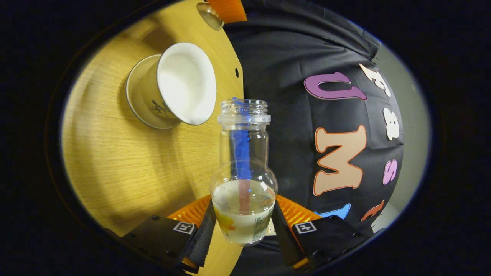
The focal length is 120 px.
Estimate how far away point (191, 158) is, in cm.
18.0
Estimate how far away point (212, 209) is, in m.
0.100
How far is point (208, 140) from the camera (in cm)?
23.8
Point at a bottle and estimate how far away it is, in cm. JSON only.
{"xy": [243, 184], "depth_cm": 8.6}
